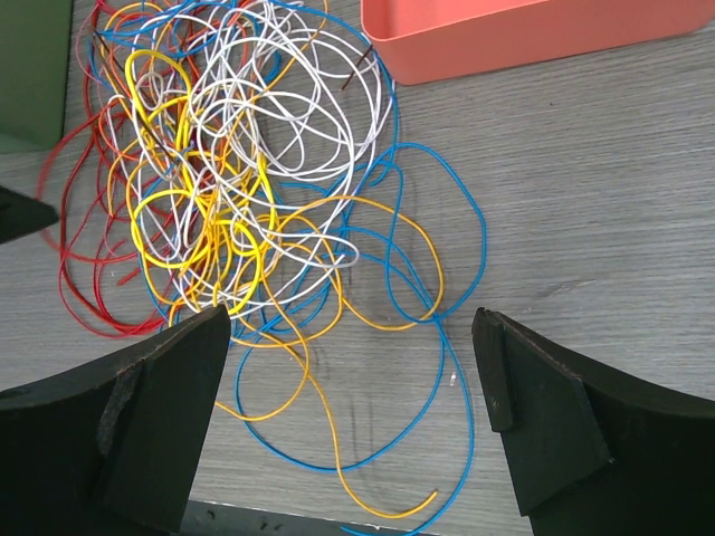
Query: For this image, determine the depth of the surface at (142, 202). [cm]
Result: 31.7 cm
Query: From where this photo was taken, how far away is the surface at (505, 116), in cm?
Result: 26.6 cm
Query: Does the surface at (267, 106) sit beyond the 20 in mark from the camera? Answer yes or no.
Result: No
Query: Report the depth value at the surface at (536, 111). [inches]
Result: 10.2 in
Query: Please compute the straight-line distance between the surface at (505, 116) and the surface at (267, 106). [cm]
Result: 16.6 cm
